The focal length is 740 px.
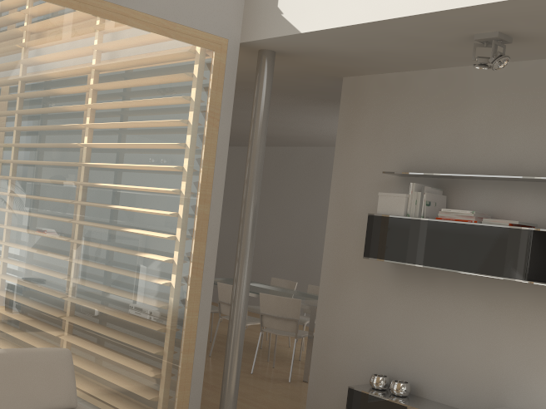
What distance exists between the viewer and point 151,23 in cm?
452

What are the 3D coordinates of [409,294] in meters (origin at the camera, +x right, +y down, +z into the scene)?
(0.94, 0.63, 5.13)

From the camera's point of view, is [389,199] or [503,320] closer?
[503,320]

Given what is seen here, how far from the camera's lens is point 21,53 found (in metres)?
3.97

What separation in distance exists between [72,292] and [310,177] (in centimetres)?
726

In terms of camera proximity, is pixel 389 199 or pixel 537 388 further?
pixel 389 199

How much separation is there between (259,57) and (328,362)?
233 centimetres

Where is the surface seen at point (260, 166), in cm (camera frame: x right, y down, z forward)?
(-8, -26, 511)

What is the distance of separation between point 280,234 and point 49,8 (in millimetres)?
7813

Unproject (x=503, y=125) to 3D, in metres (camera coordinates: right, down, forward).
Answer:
(1.45, -0.50, 4.75)

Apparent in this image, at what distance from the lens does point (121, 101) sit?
4.41m

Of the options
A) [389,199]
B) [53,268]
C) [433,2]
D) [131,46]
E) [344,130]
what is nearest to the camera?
[433,2]

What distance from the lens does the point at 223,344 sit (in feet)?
28.5

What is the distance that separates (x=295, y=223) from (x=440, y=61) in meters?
6.63

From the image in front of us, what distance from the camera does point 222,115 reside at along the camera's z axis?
16.2 feet

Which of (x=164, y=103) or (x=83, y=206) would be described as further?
(x=164, y=103)

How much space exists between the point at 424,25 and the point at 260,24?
1189 mm

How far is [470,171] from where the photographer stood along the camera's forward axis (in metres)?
4.88

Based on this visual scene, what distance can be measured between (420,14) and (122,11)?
1719mm

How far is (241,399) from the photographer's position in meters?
6.18

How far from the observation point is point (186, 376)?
4.86 m

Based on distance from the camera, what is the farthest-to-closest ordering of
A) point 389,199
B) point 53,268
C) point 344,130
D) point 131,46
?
point 344,130 > point 389,199 > point 131,46 > point 53,268

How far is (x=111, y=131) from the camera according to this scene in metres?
4.37
